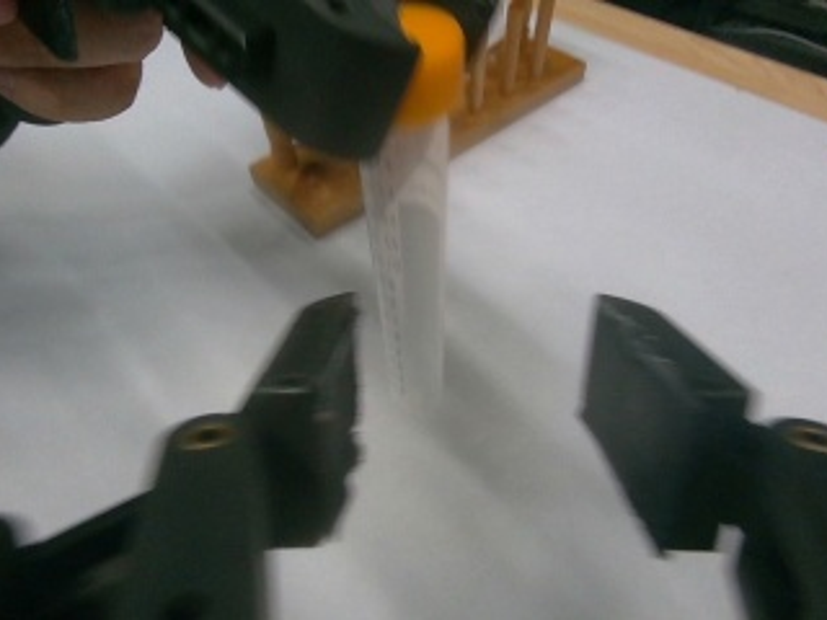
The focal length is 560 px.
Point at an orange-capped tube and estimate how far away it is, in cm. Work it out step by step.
Pixel: (404, 187)
Endpoints: (365, 203), (445, 208)
Span in the image = √((445 − 365)² + (208 − 203)²) = 80 px
Physical span ≈ 1.6 cm
Distance = focal length × physical span ÷ span in the image = 560 × 1.6 ÷ 80 = 11.2 cm
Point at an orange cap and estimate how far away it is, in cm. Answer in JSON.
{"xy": [432, 29], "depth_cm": 8.9}
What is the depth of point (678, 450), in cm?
7.2
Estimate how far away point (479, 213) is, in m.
0.323
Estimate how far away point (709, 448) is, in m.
0.070
